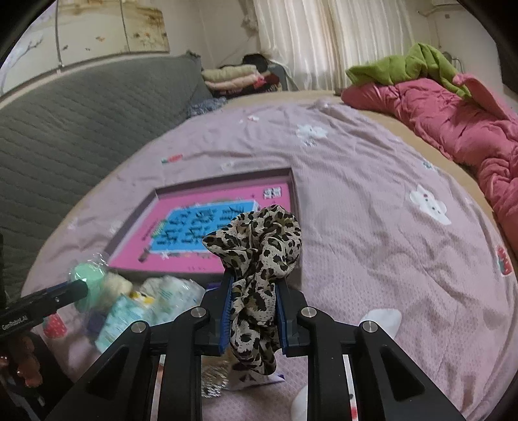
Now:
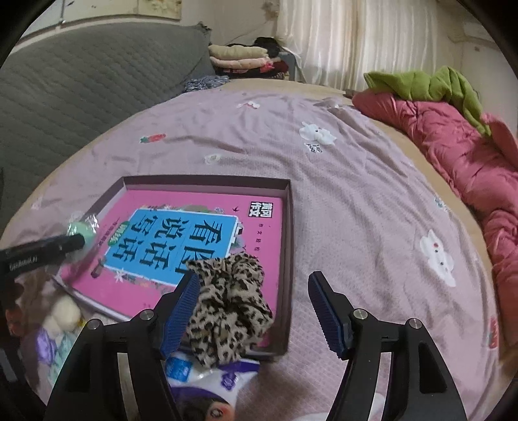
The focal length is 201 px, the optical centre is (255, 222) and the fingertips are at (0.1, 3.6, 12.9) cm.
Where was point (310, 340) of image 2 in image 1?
[323, 271]
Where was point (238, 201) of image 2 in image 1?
[253, 190]
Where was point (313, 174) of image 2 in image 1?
[310, 161]
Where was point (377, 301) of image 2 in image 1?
[376, 239]
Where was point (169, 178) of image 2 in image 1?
[195, 183]
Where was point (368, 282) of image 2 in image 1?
[364, 227]
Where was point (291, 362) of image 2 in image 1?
[310, 288]
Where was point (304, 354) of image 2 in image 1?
[320, 281]
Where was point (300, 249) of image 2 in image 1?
[305, 212]
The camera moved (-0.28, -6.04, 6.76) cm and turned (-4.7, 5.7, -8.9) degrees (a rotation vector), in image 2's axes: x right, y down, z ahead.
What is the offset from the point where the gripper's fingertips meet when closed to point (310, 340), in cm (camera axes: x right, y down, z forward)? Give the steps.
Match in image 1: (323, 271)
Lens distortion: too large to triangulate
Depth: about 15.1 cm
Right of the camera: about 4.9 cm
Down from the camera: about 10.5 cm
From the fingertips = (right, down, depth) - fingertips = (4.9, 10.5, 15.1) - (0.1, 3.6, 12.9) = (4.8, 6.9, 2.2) cm
Is that point where the fingertips would close? no
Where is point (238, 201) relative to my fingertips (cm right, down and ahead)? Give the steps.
Match in image 1: (253, 190)
Lens distortion: small
Without the rotation = (253, 190) rotated by (4.7, -5.7, 8.9) degrees = (239, 171)
Parallax in y = 171 - 201 = -30 px
Pixels from centre = 171 - 222 = -51 px
Depth = (focal length * move down - pixels from centre * move ahead) / parallax = (201 * (-6.04) - (-51) * 6.76) / (-30) = (-1214.04 - (-344.76)) / (-30) = -869.28 / (-30) = 29.0 cm
Right of the camera = (x - centre x) * depth / focal length = (238 - 255) * 29.0 / 201 = -2.5 cm
Down from the camera = (y - centre y) * depth / focal length = (201 - 222) * 29.0 / 201 = -3.0 cm
From the fingertips = (right, down, depth) - fingertips = (-2.5, -3.0, 29.0) - (0.1, 3.6, 12.9) = (-2.6, -6.6, 16.1) cm
Is that point where the fingertips would close? no
